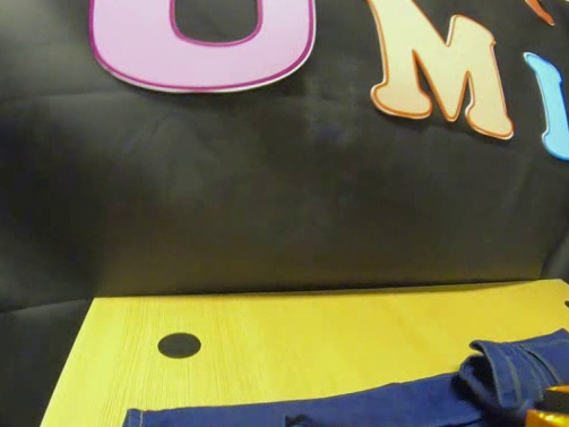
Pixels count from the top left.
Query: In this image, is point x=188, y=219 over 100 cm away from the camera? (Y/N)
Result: N
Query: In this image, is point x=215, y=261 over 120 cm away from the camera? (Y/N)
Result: N
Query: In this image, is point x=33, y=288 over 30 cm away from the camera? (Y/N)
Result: Y
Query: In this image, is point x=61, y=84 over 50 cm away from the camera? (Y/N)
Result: N
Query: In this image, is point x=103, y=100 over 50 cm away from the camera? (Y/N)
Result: N
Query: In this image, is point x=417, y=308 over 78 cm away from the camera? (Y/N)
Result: N
